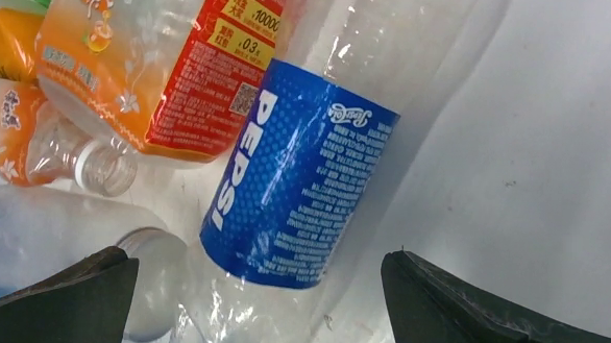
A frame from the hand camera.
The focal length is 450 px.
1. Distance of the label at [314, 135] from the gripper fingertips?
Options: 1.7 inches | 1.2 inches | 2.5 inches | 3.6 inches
1.7 inches
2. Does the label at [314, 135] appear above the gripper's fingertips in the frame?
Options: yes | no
yes
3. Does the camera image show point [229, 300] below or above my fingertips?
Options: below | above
below
